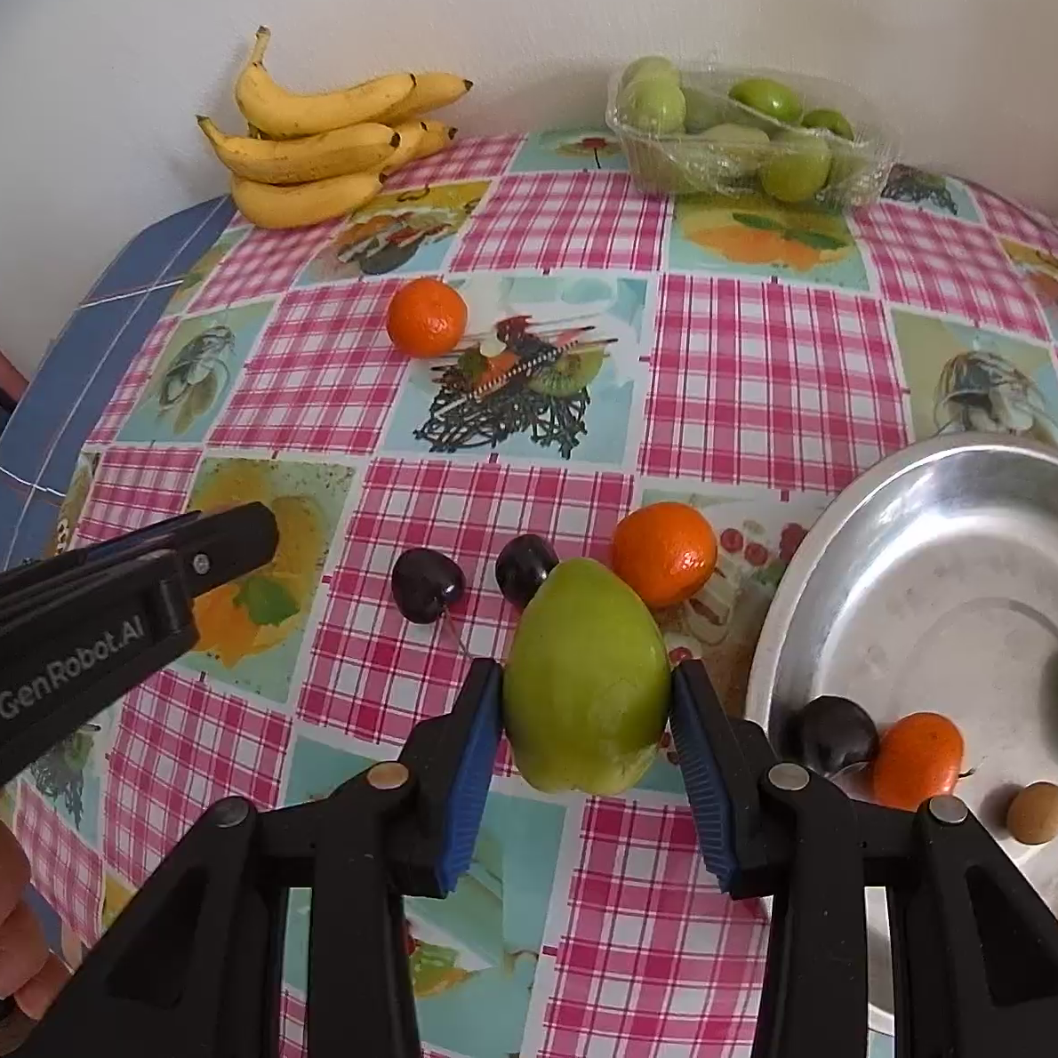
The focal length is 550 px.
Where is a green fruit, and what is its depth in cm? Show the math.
Pixel: (587, 678)
Edge pixels: (504, 676), (669, 676)
Size in the image = 669 - 504 = 165 px
Real size ≈ 3.4 cm
Depth = focal length * real size / size in the image = 550 * 3.4 / 165 = 11.3 cm
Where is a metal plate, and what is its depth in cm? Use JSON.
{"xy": [972, 525], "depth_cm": 18.8}
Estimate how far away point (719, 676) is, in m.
0.19
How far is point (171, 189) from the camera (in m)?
0.42
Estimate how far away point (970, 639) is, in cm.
17.4
